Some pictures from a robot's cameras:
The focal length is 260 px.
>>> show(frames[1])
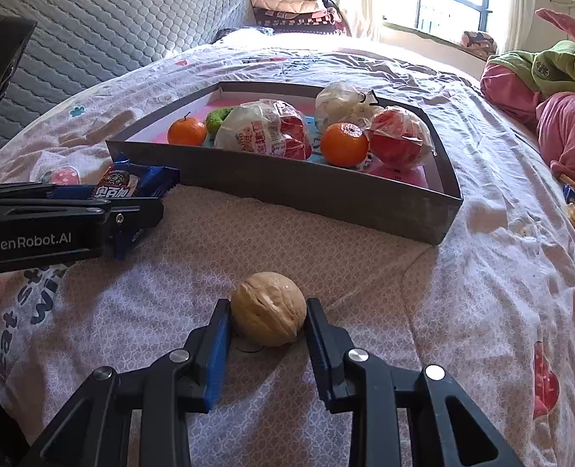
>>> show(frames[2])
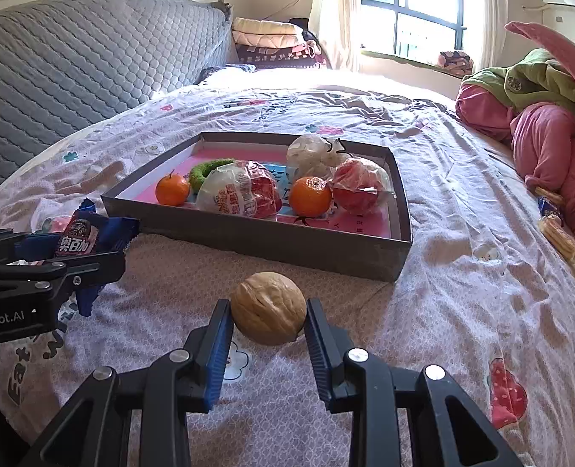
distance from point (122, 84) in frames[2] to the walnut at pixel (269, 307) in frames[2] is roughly 1054 mm
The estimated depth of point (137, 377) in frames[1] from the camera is 61 mm.
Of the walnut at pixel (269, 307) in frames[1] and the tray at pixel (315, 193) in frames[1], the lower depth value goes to the walnut.
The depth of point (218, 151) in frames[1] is 166 mm.
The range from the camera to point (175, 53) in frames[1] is 837 mm.
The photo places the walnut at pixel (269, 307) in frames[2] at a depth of 99 mm.
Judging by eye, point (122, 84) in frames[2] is 719 mm from the camera.
